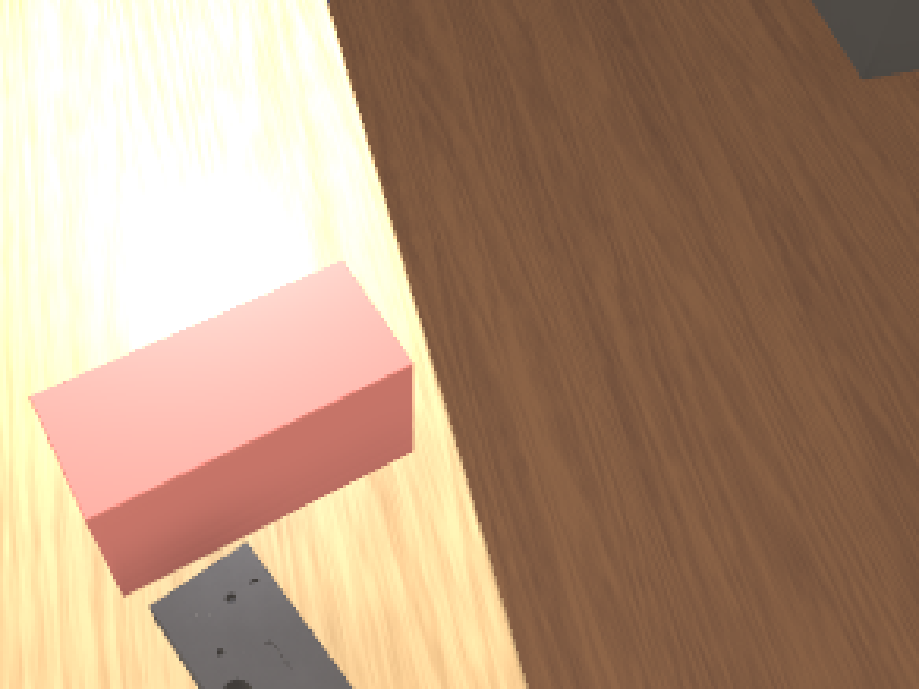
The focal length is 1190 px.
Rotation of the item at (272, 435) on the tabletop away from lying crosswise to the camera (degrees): 31
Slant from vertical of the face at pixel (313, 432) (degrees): 1
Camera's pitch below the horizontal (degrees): 56
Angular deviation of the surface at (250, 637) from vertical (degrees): 89
